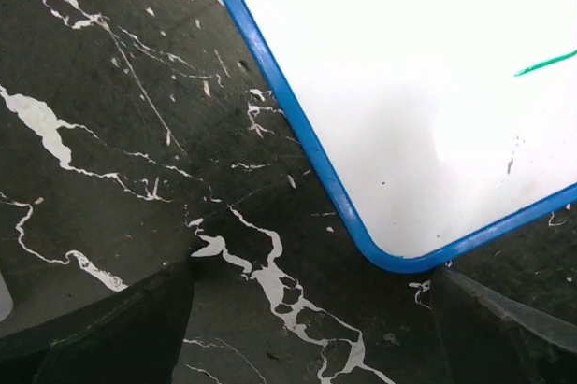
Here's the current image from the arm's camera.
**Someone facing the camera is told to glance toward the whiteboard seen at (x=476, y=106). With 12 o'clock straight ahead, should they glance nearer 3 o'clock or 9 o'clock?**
9 o'clock

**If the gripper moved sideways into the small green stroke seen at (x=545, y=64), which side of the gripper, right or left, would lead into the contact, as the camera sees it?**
right

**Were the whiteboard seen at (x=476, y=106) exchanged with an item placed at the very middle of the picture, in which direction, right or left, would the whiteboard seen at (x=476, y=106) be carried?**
left

